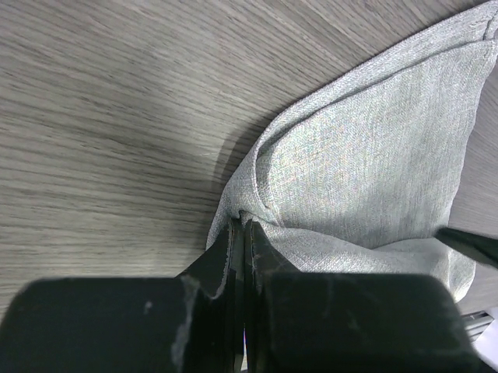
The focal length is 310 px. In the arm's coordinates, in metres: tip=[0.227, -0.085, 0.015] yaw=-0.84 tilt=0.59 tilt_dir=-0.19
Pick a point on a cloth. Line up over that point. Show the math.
Cloth: at (348, 180)
Going straight down, the gripper lands at: (237, 219)
Gap right in the image ≈ 0.072 m
Gap up in the image ≈ 0.004 m
Image right, in the arm's axes = (cos(yaw), sin(yaw)) = (cos(-0.84), sin(-0.84)) = (0.667, -0.745)
Image up, in the arm's axes = (-sin(yaw), cos(yaw)) = (0.745, 0.667)
Move = gap right × image right + gap up × image up = 0.072 × (0.667, -0.745) + 0.004 × (0.745, 0.667) = (0.051, -0.051) m
Target = tip + move = (0.227, -0.085) + (0.051, -0.051) = (0.278, -0.136) m
Length of the move = √(0.051² + (-0.051)²) = 0.072 m
Already lined up (within 0.02 m)? 0.072 ≥ 0.02, so no
